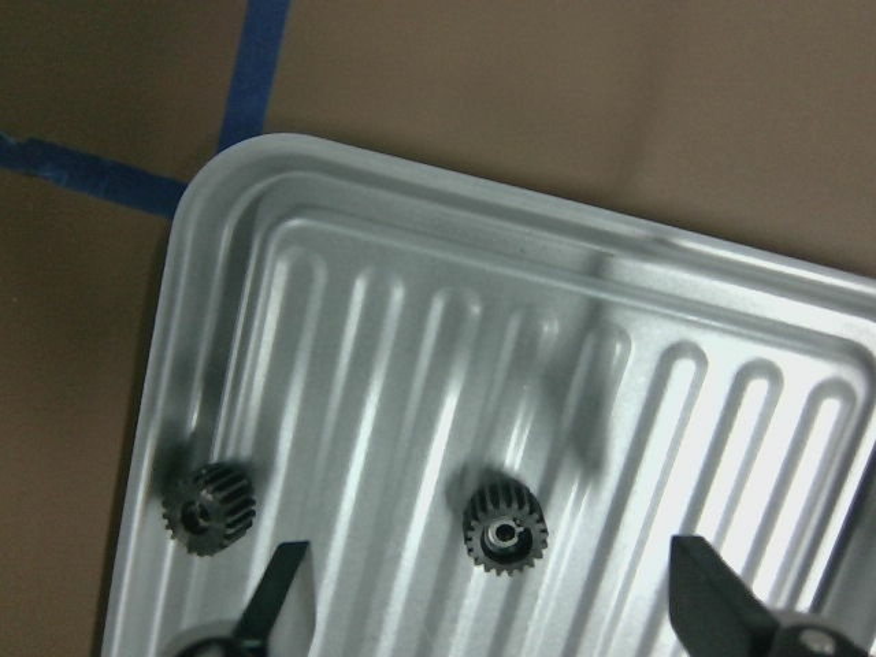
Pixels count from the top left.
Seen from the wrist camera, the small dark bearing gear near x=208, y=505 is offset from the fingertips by 7.1 centimetres left.
